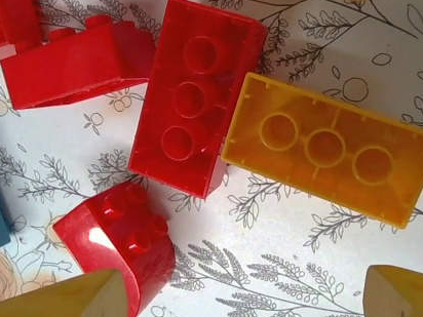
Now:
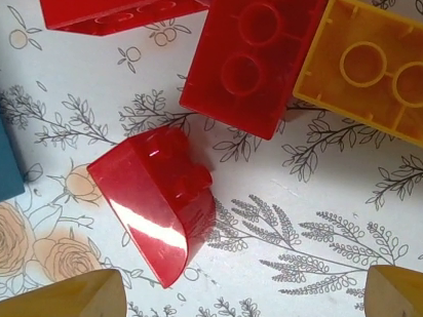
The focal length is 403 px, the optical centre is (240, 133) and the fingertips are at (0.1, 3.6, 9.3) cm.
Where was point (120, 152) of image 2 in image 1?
[78, 212]
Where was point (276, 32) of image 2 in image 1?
[204, 106]
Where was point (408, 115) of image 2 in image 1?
[321, 173]
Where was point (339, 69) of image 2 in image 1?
[258, 136]
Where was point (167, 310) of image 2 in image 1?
out of view
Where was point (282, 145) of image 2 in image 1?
[227, 195]
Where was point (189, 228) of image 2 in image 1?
[144, 274]
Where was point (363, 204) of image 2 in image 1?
[302, 247]
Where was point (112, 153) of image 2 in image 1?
[73, 213]
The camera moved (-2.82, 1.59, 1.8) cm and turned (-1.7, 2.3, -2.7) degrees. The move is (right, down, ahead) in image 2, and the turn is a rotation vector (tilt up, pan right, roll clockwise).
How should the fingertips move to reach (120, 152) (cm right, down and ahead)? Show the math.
In image 1: (78, 212)
Lens distortion: small
Corrected for the turn = (78, 212) rotated by (1.7, -2.3, 2.7) degrees = (56, 193)
Parallax in x = 56 - 120 = -64 px
Pixels from centre = 56 - 240 = -184 px
Depth = (focal length * move right - pixels from centre * move ahead) / parallax = (403 * (-2.82) - (-184) * 1.8) / (-64) = (-1136.46 - (-331.2)) / (-64) = -805.26 / (-64) = 12.6 cm
Right of the camera = (x - centre x) * depth / focal length = (120 - 240) * 12.6 / 403 = -3.8 cm
Down from the camera = (y - centre y) * depth / focal length = (152 - 133) * 12.6 / 403 = 0.6 cm
Offset = (right, down, depth) - fingertips = (-3.8, 0.6, 12.6) - (0.1, 3.6, 9.3) = (-3.9, -3.0, 3.3) cm
Between the fingers? no
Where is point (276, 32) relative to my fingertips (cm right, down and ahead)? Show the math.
In image 1: (204, 106)
Lens distortion: small
Corrected for the turn = (204, 106) rotated by (1.7, -2.3, 2.7) degrees = (189, 92)
Parallax in x = 189 - 276 = -87 px
Pixels from centre = 189 - 240 = -51 px
Depth = (focal length * move right - pixels from centre * move ahead) / parallax = (403 * (-2.82) - (-51) * 1.8) / (-87) = (-1136.46 - (-91.8)) / (-87) = -1044.66 / (-87) = 12.0 cm
Right of the camera = (x - centre x) * depth / focal length = (276 - 240) * 12.0 / 403 = 1.1 cm
Down from the camera = (y - centre y) * depth / focal length = (32 - 133) * 12.0 / 403 = -3.0 cm
Offset = (right, down, depth) - fingertips = (1.1, -3.0, 12.0) - (0.1, 3.6, 9.3) = (1.0, -6.6, 2.7) cm
Between the fingers? no
